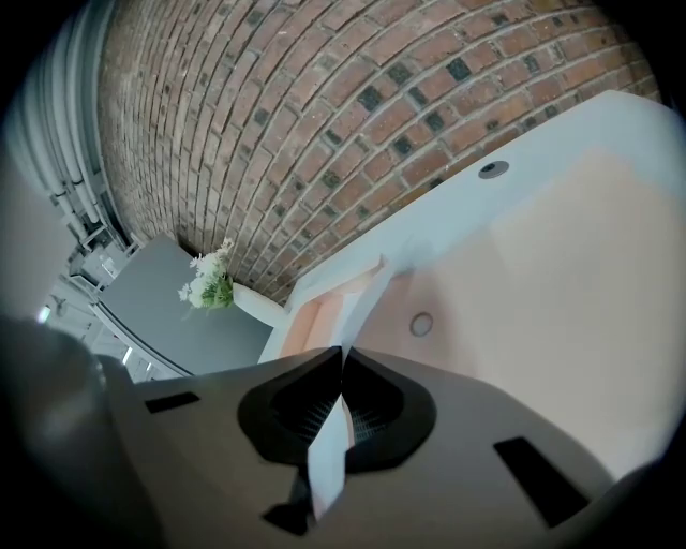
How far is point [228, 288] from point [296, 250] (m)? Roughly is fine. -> 0.27
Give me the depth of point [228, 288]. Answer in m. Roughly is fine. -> 0.40
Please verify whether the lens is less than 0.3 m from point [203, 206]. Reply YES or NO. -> NO
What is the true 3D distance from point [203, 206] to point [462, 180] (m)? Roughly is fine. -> 0.85
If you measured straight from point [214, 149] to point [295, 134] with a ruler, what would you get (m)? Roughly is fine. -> 0.28
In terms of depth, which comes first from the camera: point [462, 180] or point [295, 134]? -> point [462, 180]
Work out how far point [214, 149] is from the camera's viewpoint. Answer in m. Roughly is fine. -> 0.34
